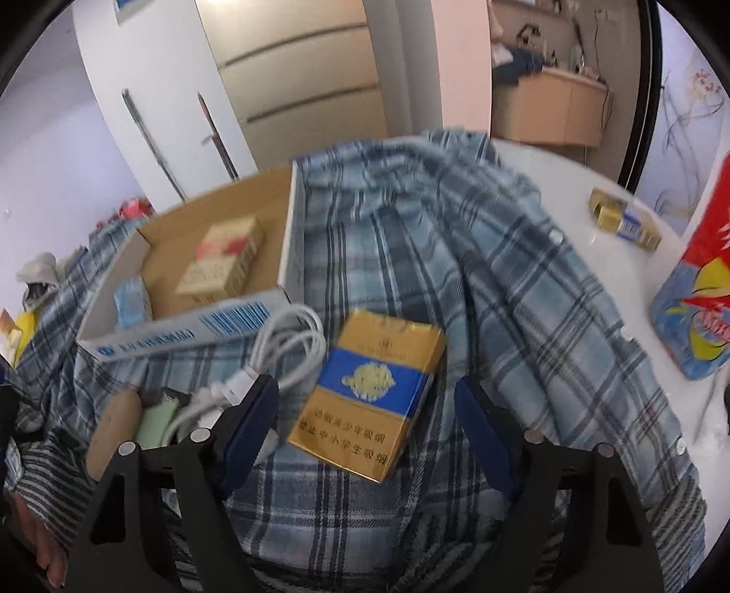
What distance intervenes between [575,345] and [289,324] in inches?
6.60

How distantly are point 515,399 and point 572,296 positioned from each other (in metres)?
0.071

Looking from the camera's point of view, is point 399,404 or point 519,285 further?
point 519,285

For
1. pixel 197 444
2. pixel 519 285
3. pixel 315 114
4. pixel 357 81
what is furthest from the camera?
pixel 315 114

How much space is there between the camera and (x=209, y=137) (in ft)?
2.964

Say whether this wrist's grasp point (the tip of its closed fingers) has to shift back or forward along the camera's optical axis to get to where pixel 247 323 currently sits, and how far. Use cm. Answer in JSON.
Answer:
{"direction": "forward", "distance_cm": 4.3}

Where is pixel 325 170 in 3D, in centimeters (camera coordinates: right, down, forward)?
(-4.6, -16.3, 31.3)

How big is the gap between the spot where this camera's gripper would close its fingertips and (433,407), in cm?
3.8

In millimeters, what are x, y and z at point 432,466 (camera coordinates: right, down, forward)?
(33, 78, 117)

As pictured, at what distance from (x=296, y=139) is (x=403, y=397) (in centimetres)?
102.5

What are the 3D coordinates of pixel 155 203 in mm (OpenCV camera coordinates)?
(-1361, -663, 1369)

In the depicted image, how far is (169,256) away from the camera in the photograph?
0.272 metres

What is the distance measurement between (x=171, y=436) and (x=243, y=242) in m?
0.164

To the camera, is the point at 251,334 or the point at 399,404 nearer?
the point at 399,404

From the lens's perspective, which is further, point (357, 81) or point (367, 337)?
point (357, 81)

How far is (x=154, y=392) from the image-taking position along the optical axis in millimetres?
170

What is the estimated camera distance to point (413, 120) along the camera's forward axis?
1.280 m

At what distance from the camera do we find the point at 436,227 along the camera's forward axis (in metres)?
0.200

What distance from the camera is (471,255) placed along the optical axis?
0.584 ft

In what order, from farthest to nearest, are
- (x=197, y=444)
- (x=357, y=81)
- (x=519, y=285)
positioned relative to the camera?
(x=357, y=81)
(x=519, y=285)
(x=197, y=444)

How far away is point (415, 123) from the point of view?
4.141 feet

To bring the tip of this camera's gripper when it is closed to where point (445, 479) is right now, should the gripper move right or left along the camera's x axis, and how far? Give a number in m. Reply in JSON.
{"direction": "right", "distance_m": 0.038}

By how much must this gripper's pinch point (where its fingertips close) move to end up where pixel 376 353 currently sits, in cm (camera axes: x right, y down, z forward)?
(0.5, -1.1, 1.5)

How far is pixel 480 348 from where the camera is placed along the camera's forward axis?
0.140 metres

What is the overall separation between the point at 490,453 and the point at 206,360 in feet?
0.625

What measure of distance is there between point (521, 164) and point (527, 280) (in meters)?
0.230

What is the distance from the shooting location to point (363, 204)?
25.8cm
